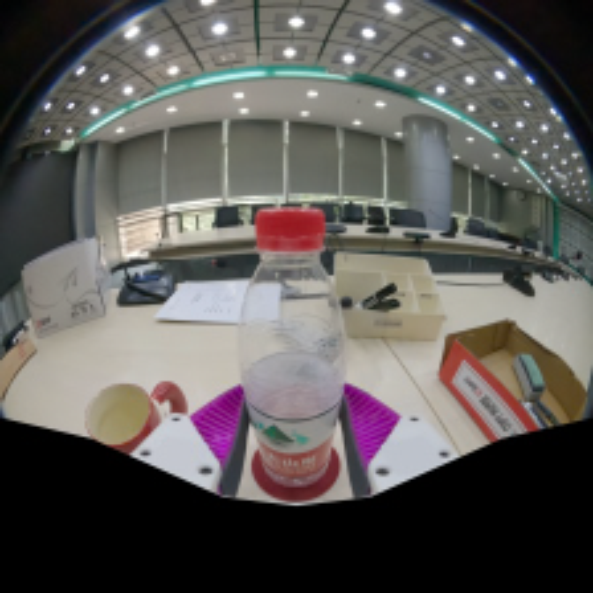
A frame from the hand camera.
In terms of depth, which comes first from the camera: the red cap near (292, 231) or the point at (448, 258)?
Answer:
The red cap near (292, 231).
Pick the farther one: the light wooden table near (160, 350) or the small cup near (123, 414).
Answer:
Farther: the light wooden table
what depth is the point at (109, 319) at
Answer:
About 46.0 centimeters.
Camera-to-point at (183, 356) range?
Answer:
Somewhere near 35.5 centimeters.
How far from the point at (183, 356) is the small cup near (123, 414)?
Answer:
23.0 centimeters
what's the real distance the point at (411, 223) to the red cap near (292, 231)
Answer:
344.9 centimeters or so.
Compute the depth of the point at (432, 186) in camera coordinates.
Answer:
It's 325.2 centimeters away.
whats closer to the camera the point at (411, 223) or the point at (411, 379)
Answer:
Looks like the point at (411, 379).
